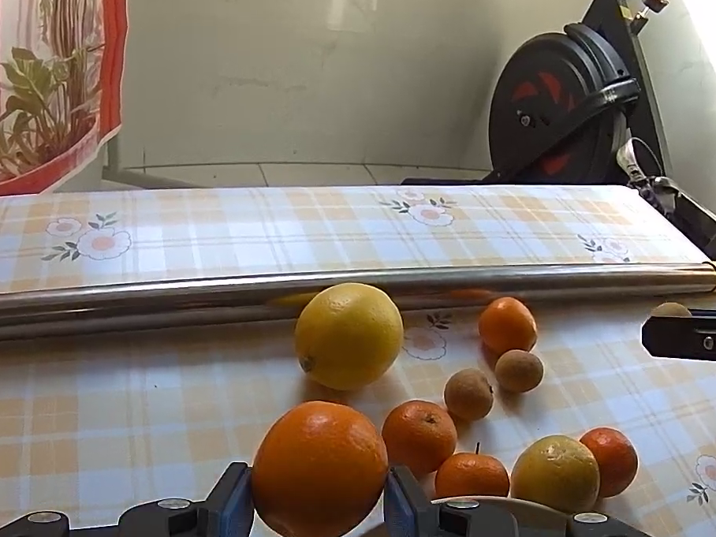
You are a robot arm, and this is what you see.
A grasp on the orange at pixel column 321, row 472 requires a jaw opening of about 0.032 metres.
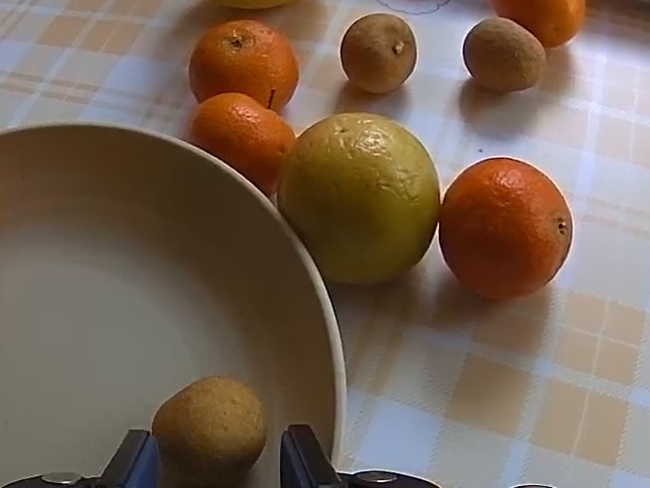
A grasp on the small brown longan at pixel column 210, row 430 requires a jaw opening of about 0.024 metres.
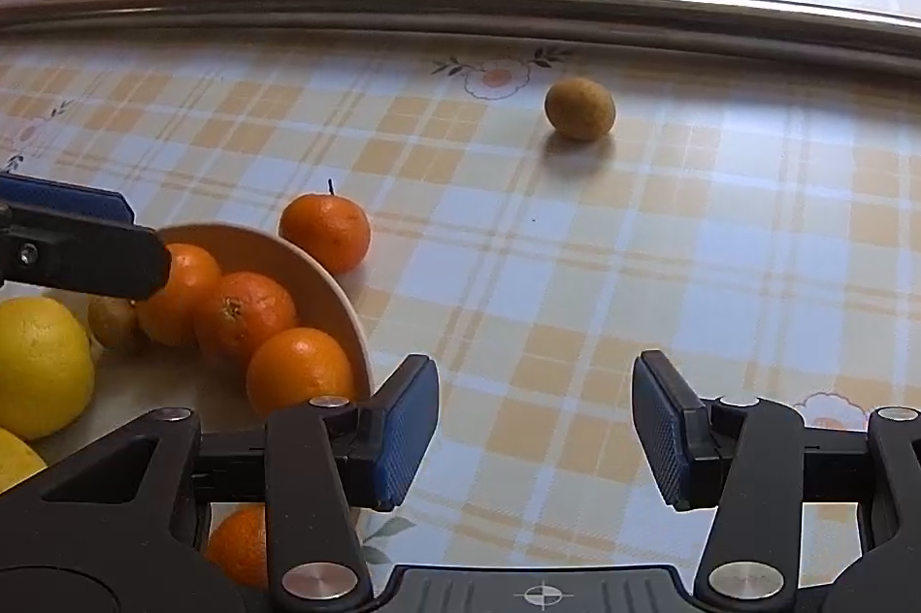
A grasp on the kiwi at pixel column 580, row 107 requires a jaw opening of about 0.030 metres.
